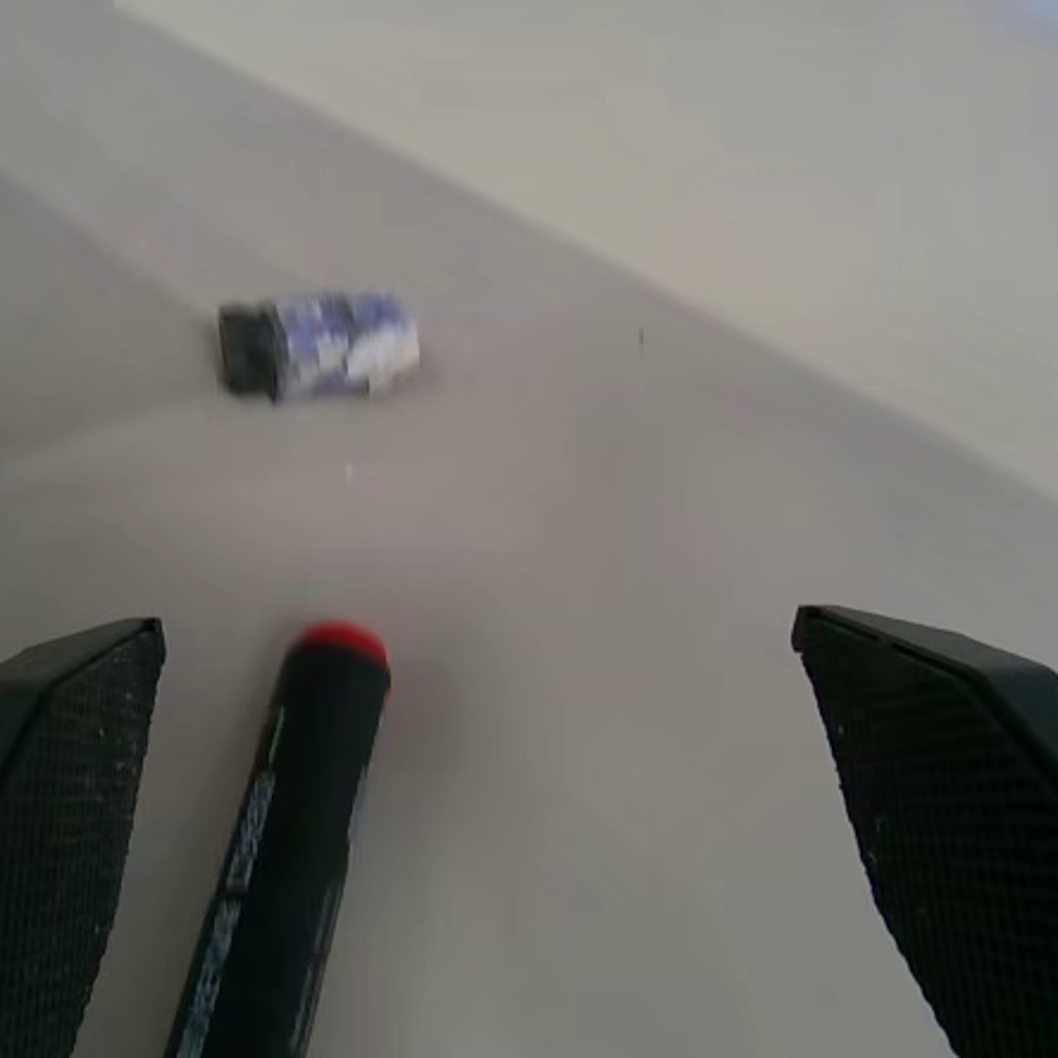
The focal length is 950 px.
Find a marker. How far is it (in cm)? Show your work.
Location: (265, 892)
Opposite edges: (219, 875), (338, 911)
Apparent size = √((338 − 219)² + (911 − 875)²) = 124 px
True size ≈ 1.8 cm
Distance = focal length × true size / apparent size = 950 × 1.8 / 124 = 13.8 cm
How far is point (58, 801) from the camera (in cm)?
7.3
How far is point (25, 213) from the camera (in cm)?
21.6
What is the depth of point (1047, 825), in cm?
6.3
